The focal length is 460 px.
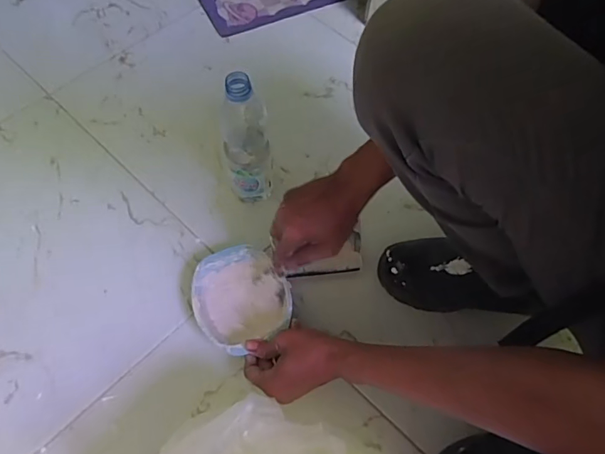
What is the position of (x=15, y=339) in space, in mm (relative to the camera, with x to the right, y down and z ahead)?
(-381, 149, 608)

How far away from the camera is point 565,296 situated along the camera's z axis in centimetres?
40.8

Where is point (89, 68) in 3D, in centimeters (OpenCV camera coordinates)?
(-39.7, -29.7, 85.4)

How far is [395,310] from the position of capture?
66.0cm

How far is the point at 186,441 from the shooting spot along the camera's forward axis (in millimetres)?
485

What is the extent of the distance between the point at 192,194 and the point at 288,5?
1.579 ft

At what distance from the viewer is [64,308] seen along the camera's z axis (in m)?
0.634

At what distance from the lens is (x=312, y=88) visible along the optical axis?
843mm

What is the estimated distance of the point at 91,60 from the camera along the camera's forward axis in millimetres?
864

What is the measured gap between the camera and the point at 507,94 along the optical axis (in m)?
0.276

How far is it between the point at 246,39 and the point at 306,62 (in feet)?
0.423

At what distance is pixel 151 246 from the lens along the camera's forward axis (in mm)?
685

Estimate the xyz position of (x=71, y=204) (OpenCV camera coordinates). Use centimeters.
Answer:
(-35.9, -3.6, 71.1)

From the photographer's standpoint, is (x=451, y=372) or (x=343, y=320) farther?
(x=343, y=320)

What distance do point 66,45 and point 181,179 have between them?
39.6cm

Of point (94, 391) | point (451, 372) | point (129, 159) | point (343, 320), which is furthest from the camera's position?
point (129, 159)

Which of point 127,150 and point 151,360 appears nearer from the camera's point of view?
point 151,360

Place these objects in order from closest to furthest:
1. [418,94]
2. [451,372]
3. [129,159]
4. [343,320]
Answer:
[418,94] < [451,372] < [343,320] < [129,159]

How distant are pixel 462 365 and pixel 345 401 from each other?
0.231 m

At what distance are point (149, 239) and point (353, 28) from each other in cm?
58.5

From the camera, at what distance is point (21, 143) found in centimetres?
75.8

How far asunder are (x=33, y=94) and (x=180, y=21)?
30.9 cm
